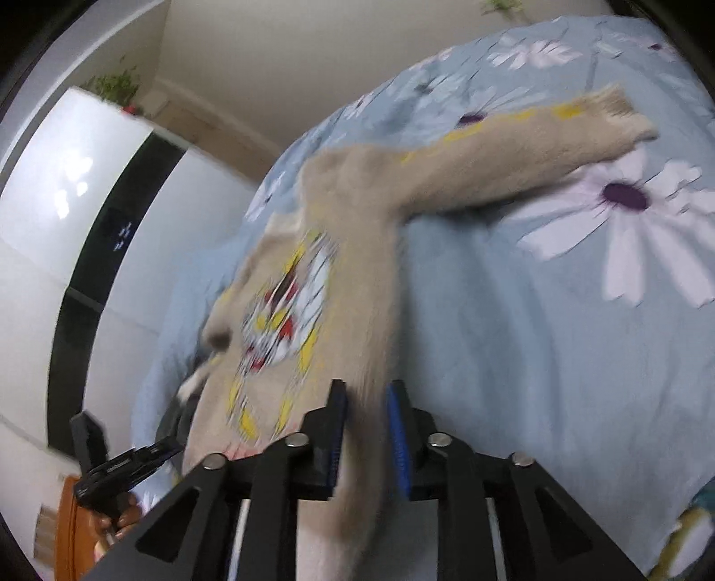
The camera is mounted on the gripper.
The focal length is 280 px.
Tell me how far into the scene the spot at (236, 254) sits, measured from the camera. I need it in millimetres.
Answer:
675 millimetres.
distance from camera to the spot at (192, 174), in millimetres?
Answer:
1216 millimetres.
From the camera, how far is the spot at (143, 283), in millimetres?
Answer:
1133 millimetres.
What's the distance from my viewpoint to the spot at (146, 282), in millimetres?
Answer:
1144 millimetres.
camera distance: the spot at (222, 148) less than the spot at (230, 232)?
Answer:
No.
